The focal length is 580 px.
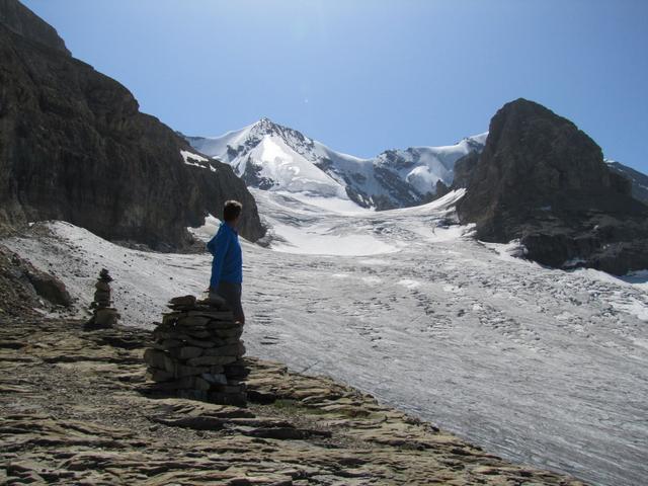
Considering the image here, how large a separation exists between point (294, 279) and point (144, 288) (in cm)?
1683

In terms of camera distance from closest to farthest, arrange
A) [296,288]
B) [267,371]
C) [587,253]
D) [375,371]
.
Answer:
1. [267,371]
2. [375,371]
3. [296,288]
4. [587,253]

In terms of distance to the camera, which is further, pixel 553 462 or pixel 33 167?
pixel 33 167

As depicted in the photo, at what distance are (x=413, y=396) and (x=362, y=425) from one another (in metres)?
9.71

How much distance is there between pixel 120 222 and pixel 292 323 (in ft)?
87.3

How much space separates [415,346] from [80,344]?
58.7 feet

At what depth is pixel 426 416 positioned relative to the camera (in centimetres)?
1559

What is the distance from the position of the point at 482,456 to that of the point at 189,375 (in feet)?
14.1

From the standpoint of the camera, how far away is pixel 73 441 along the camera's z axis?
5465 mm

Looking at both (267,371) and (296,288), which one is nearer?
(267,371)

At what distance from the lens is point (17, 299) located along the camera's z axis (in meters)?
15.6

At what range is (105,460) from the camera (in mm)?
5133

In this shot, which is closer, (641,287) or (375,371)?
(375,371)

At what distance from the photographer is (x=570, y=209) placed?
240ft

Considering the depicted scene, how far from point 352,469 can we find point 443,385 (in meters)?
15.1

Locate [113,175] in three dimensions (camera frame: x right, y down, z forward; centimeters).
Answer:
(-1806, -579, 5012)

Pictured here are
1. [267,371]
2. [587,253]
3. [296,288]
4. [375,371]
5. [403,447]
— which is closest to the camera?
[403,447]

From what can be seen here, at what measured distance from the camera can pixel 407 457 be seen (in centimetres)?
681

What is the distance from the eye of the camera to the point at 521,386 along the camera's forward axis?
72.5 ft

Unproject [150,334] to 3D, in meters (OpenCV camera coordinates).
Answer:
(-4.06, 2.14, 13.63)

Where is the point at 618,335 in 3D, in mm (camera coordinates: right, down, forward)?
(17245, 5432, 34188)

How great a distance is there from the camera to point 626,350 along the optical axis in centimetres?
3138

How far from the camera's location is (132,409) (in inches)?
284
